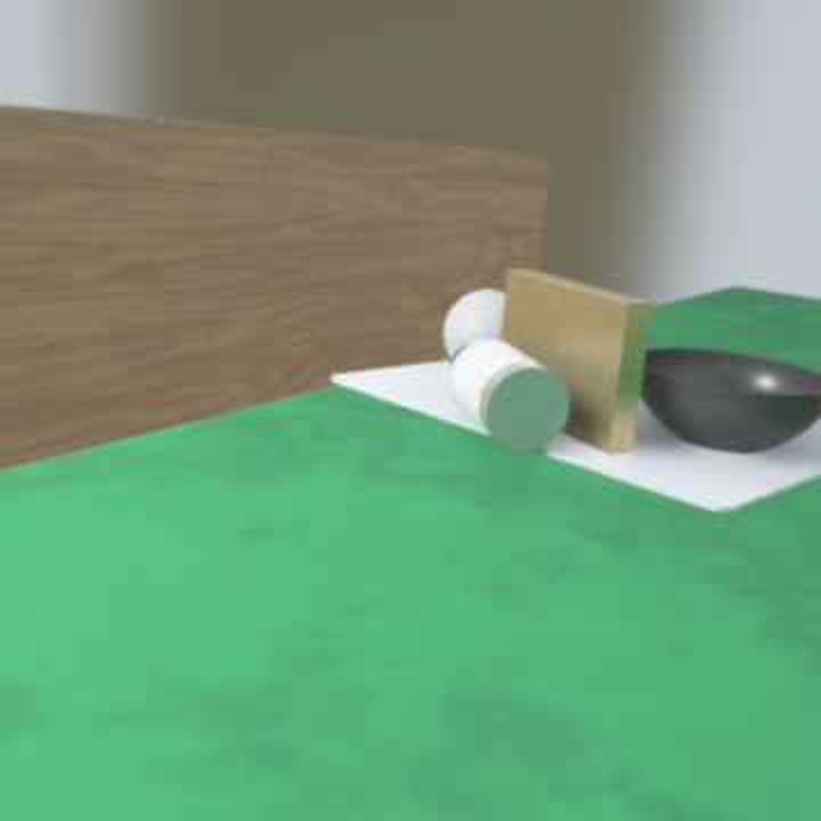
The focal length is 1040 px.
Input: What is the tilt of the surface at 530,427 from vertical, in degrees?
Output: 0 deg
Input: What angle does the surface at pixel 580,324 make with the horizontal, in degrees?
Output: 90 deg
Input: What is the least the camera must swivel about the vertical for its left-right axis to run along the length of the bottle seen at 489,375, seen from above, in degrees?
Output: 76 deg
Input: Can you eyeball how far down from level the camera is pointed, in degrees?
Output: 15 deg
